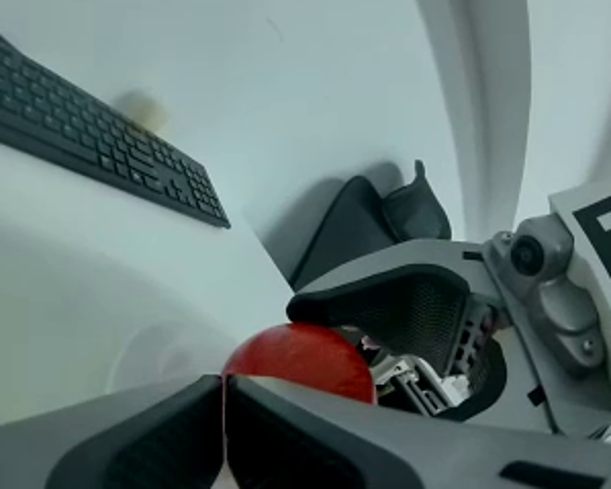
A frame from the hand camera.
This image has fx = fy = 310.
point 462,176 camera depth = 111.2 cm
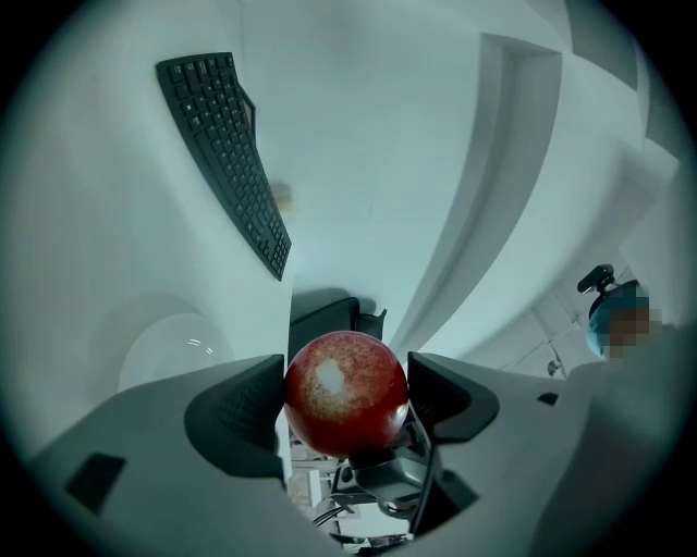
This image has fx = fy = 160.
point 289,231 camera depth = 48.4 cm
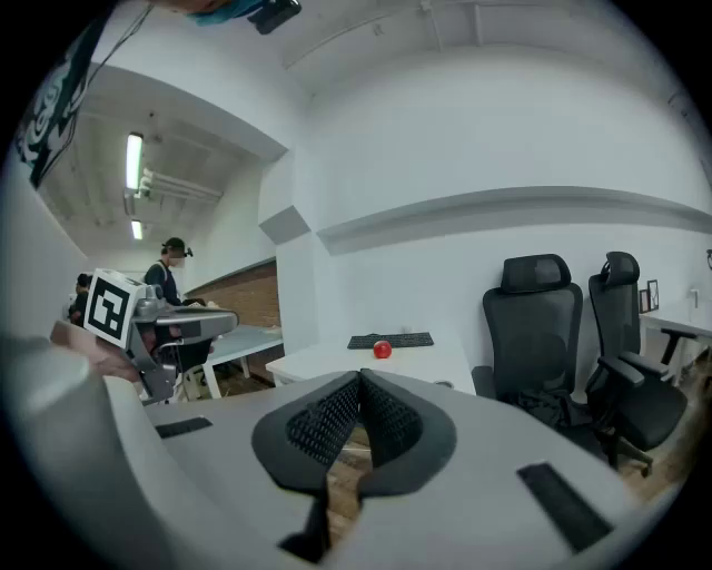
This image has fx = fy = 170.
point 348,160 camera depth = 99.1 cm
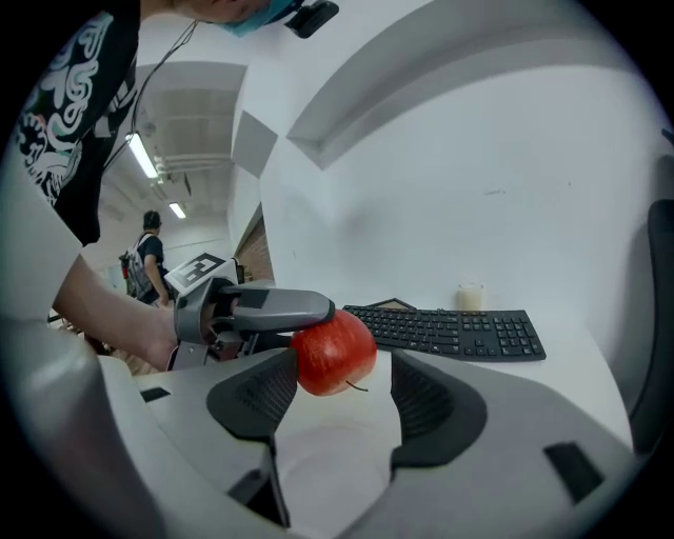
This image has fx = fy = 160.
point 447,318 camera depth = 28.4 cm
